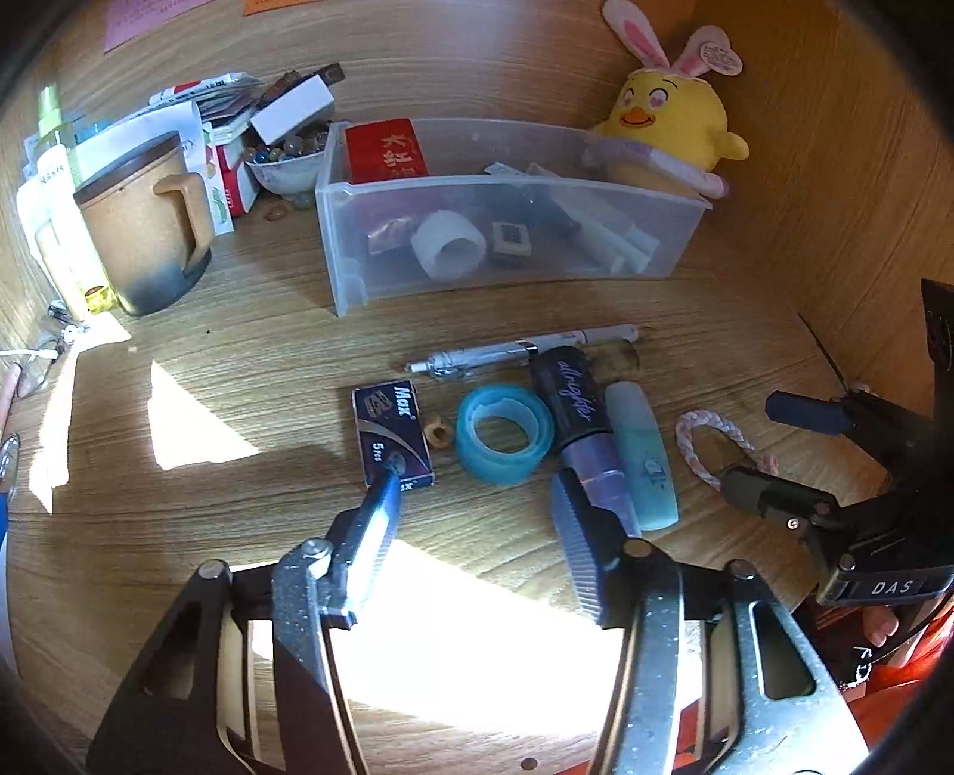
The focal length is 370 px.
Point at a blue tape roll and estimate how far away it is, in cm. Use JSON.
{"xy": [508, 402], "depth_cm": 15.5}
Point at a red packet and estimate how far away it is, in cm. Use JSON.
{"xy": [382, 149], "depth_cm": 22.8}
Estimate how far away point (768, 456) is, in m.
0.152
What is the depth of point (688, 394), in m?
0.186
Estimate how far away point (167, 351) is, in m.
0.168
